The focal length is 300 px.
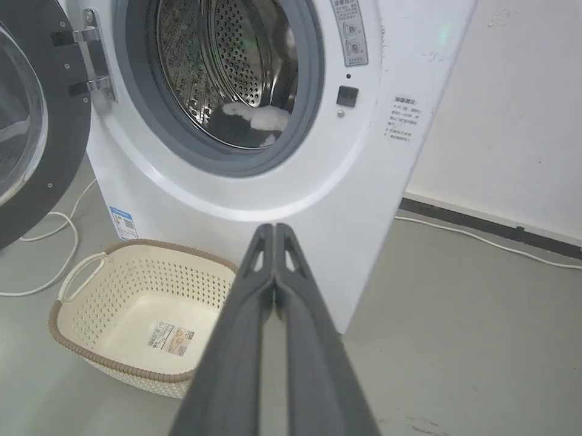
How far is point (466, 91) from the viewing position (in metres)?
0.763

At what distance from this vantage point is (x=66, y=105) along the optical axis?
0.423m

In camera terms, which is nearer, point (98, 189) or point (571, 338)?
point (571, 338)

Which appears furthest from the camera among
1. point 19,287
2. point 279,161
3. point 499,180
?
point 499,180

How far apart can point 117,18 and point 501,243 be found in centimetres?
107.4

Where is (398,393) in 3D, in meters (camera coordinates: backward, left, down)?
(-0.566, -0.200, 0.329)

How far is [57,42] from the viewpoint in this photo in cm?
39.4

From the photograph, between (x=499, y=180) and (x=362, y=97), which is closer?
(x=362, y=97)

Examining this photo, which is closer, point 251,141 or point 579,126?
point 251,141

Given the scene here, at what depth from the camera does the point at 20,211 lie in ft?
1.296

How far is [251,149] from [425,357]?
54.9 centimetres

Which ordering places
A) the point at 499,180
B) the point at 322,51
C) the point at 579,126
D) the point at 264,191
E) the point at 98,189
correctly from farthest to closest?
the point at 98,189
the point at 499,180
the point at 579,126
the point at 264,191
the point at 322,51

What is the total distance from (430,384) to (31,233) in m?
1.062

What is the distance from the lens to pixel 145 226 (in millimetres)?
664

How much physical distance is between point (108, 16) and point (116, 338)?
0.578 metres

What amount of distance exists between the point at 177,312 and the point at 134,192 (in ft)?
0.909

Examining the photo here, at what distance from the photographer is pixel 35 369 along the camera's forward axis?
51.3 cm

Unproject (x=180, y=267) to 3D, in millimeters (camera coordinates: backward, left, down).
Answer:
(-612, 235, 106)

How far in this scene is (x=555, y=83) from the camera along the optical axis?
692mm

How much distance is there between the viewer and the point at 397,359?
618 millimetres

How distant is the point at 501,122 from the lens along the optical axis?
77.1 cm

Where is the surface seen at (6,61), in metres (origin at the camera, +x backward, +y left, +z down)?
(-0.331, 0.359, -0.199)

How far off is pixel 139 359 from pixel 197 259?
21.9cm
